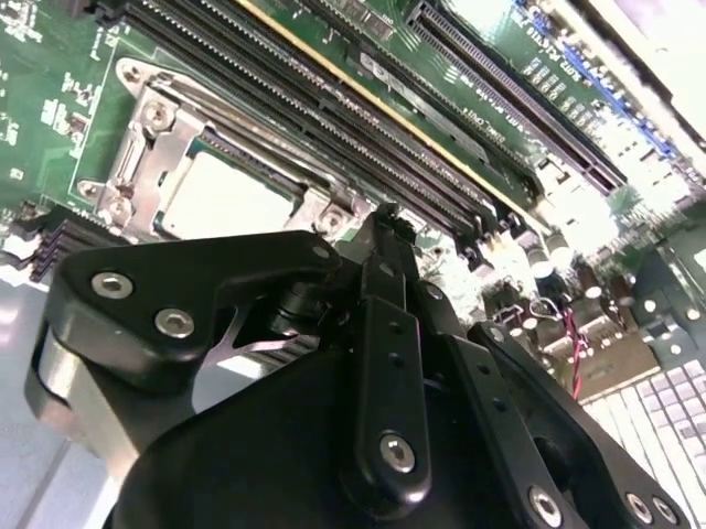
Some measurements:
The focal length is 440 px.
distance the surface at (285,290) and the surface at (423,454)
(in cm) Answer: about 5.0 cm
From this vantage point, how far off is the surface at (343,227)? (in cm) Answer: about 16.7 cm
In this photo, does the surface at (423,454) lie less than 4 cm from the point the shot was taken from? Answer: no
